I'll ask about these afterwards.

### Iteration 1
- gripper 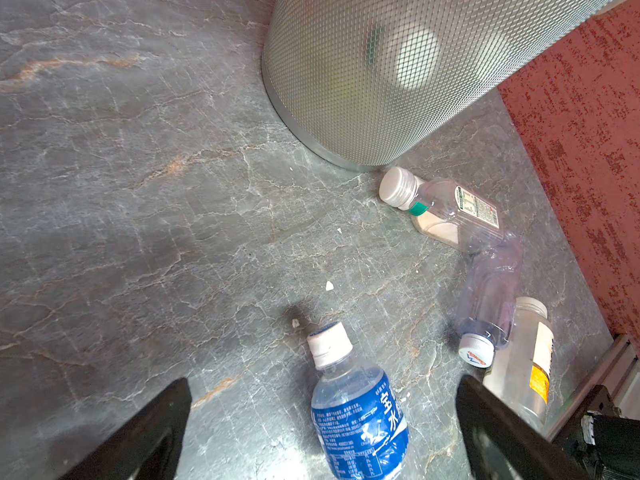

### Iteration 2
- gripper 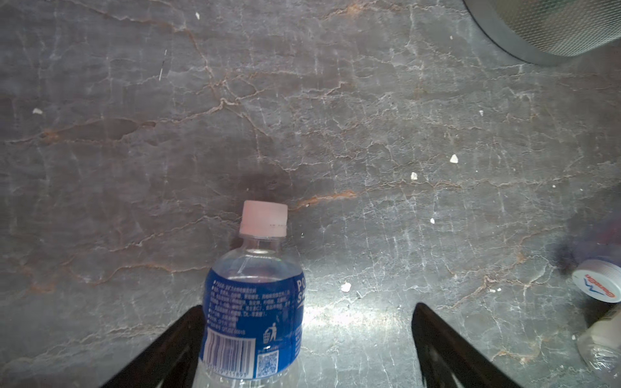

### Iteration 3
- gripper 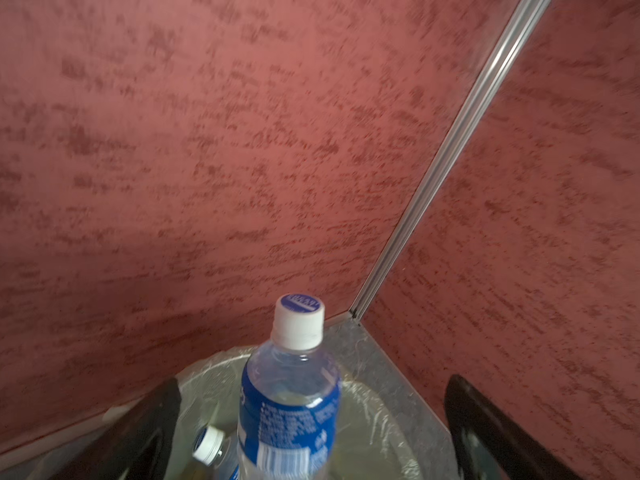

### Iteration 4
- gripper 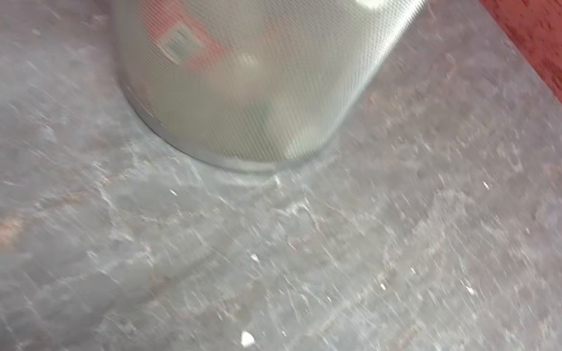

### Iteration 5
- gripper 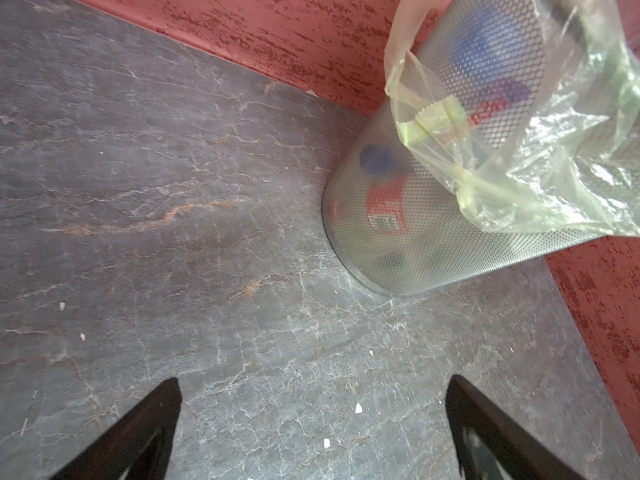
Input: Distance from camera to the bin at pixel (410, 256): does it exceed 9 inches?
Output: Yes
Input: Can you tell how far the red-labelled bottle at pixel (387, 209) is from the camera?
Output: 11.4 inches
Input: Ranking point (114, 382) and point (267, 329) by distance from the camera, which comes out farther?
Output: Point (267, 329)
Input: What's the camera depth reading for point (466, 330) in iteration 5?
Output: 16.9 inches
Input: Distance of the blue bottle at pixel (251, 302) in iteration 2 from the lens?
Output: 4.5 inches
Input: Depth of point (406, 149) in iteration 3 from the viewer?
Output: 20.9 inches
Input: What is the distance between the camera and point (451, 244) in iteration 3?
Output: 25.7 inches
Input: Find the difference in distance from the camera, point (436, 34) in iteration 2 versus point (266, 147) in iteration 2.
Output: 1.5 inches
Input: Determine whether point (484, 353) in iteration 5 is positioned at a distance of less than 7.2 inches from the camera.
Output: No
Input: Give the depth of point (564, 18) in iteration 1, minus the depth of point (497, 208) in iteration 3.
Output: -15.8 inches
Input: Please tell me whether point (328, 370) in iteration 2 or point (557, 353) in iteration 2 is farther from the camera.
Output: Point (557, 353) in iteration 2
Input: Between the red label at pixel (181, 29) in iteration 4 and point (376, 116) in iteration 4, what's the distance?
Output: 9.8 inches
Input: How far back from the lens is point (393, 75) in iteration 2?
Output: 8.4 inches
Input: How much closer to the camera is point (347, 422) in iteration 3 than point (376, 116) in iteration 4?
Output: 5.8 inches
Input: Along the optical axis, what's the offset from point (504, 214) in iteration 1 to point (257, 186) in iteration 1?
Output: -8.3 inches
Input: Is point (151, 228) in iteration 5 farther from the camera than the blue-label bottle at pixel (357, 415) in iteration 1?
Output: Yes
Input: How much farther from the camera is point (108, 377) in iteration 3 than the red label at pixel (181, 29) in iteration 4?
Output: 4.9 inches
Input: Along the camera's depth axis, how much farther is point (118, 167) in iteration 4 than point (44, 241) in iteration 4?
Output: 1.8 inches
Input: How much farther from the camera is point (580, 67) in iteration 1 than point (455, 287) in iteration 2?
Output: 13.9 inches
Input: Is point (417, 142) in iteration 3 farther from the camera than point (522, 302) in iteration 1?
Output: Yes
